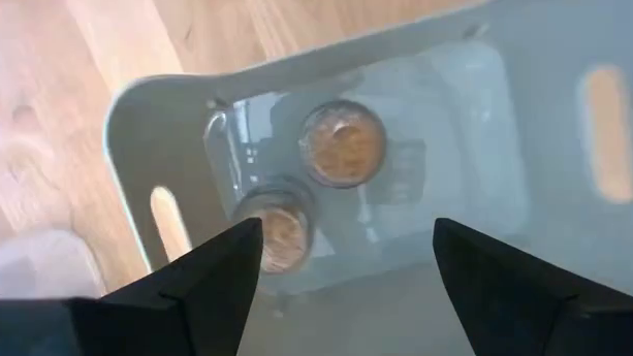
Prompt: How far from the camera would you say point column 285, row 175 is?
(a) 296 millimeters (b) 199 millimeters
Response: (b)

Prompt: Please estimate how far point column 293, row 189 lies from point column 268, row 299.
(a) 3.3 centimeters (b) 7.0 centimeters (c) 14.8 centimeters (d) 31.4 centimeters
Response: (b)

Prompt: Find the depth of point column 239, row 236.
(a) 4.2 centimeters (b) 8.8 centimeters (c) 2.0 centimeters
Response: (b)

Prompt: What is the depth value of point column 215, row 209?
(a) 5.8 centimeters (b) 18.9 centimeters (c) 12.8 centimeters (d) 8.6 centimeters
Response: (b)

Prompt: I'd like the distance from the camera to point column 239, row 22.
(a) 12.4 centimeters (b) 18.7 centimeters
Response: (b)

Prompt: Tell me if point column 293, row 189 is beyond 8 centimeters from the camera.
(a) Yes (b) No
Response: (a)

